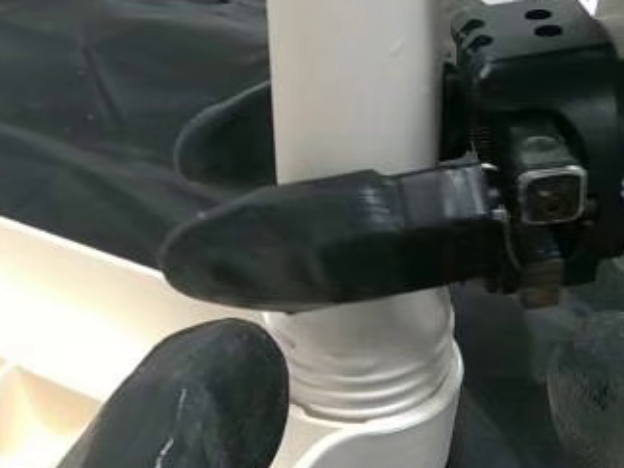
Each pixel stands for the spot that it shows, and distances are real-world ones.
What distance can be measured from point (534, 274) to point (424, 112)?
39mm

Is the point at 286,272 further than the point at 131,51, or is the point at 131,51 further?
the point at 131,51

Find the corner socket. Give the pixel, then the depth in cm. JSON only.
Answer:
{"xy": [353, 430], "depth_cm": 17.8}

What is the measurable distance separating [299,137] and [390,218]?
0.099 feet

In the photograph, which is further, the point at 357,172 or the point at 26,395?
the point at 26,395

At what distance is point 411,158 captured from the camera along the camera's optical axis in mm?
160

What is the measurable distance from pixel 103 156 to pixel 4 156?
0.141 feet

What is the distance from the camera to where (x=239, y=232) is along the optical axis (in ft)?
0.484

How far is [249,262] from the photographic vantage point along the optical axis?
0.148 metres

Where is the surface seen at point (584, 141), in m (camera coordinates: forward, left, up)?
(0.148, -0.052, 0.018)

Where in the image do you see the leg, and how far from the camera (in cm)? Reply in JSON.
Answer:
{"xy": [353, 103], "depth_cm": 15.3}

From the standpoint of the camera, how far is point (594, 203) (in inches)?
5.96

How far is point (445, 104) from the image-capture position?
17.0 cm

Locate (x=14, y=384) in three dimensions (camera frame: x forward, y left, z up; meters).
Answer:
(0.204, 0.078, -0.040)

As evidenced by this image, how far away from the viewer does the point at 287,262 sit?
0.145 metres

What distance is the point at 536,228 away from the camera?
14.7 centimetres

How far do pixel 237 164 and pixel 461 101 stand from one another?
2.43 inches

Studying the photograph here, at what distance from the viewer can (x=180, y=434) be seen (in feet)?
0.223

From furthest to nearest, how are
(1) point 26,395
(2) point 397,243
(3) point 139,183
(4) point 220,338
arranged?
(3) point 139,183 > (1) point 26,395 > (2) point 397,243 > (4) point 220,338
